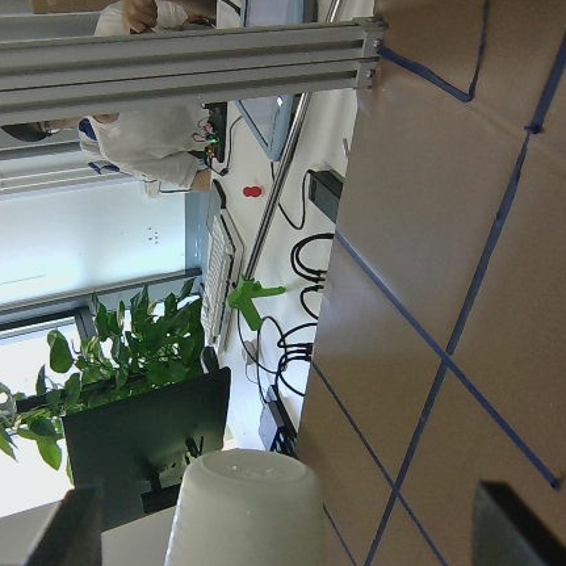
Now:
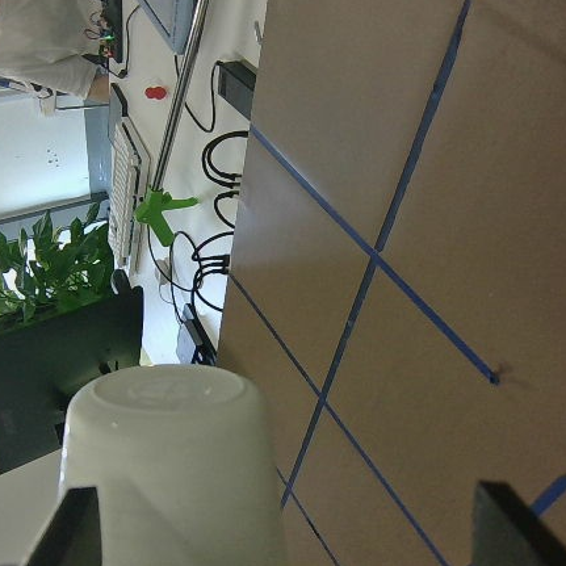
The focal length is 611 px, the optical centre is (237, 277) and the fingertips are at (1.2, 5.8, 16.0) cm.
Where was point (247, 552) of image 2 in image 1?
out of view
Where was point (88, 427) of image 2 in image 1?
[198, 495]
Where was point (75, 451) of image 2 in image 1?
[185, 515]
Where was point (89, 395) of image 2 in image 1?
[200, 468]
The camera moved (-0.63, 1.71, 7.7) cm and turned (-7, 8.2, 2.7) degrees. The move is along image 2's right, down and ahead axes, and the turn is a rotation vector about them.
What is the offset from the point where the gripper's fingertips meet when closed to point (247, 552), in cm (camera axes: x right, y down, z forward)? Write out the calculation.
Same point in image 1: out of view, so can't triangulate
Depth ≈ 18.1 cm
Right of the camera = (x − centre x) × depth ÷ focal length = (247 − 237) × 18.1 ÷ 611 = 0.3 cm
Down from the camera = (y − centre y) × depth ÷ focal length = (552 − 277) × 18.1 ÷ 611 = 8.1 cm
From the fingertips = (right, down, depth) − fingertips = (0.3, 8.1, 18.1) − (1.2, 5.8, 16.0) = (-0.9, 2.3, 2.1) cm
If I closed now, would that point be between the fingertips? no
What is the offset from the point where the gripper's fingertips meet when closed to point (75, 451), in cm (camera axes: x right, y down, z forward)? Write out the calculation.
Same point in image 1: (185, 515)
Lens distortion: small
Without the rotation = (185, 515) rotated by (7, -8.2, -2.7) degrees = (108, 441)
Parallax in x = 108 − 75 = 33 px
Pixels from centre = 108 − 237 = -129 px
Depth = (focal length × move right − pixels from centre × move ahead) ÷ parallax = (611 × (-0.63) − (-129) × 7.7) ÷ 33 = (-384.93 − (-993.3)) ÷ 33 = 608.37 ÷ 33 = 18.4 cm
Right of the camera = (x − centre x) × depth ÷ focal length = (75 − 237) × 18.4 ÷ 611 = -4.9 cm
Down from the camera = (y − centre y) × depth ÷ focal length = (451 − 277) × 18.4 ÷ 611 = 5.2 cm
From the fingertips = (right, down, depth) − fingertips = (-4.9, 5.2, 18.4) − (1.2, 5.8, 16.0) = (-6.1, -0.6, 2.4) cm
If I closed now, would that point be between the fingertips? no
